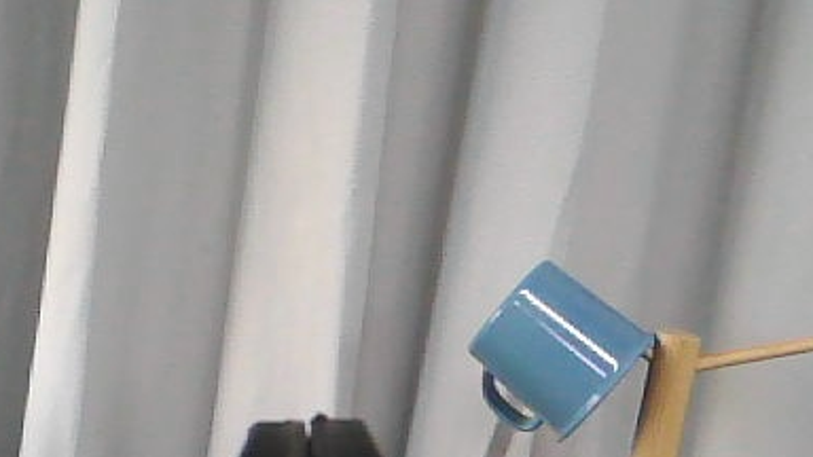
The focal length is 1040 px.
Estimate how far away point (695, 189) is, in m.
0.66
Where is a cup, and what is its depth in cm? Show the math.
Position in the image: (553, 348)
Endpoints: (500, 307), (602, 399)
Span in the image = √((602 - 500)² + (399 - 307)²) = 137 px
Real span ≈ 6.6 cm
Depth = focal length · real span / span in the image = 1040 · 6.6 / 137 = 50.1 cm
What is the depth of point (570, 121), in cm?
63.2
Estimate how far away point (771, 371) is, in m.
0.63
